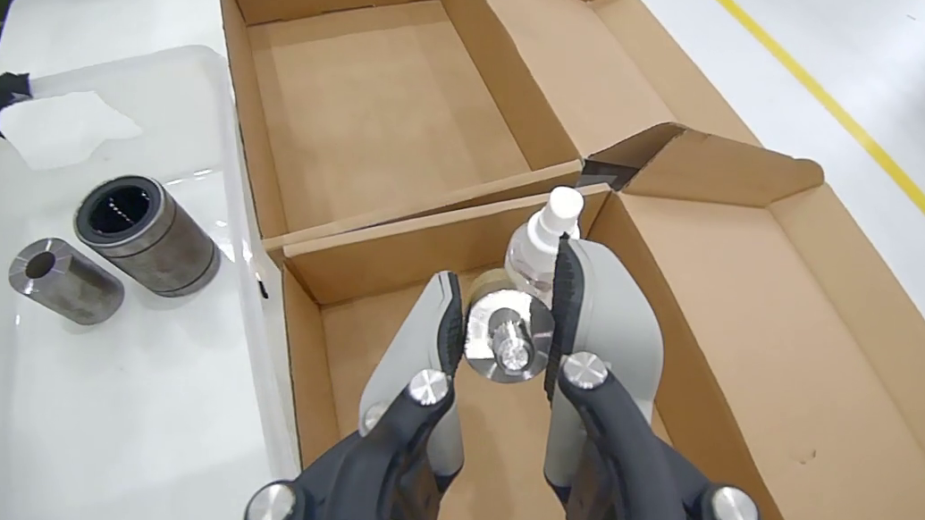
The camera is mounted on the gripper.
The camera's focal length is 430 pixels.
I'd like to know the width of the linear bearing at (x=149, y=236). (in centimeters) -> My estimate is 5.3 centimeters.
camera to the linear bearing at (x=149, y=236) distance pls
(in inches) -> Its depth is about 9.5 inches.
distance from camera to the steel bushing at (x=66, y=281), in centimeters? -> Approximately 24.2 centimeters.
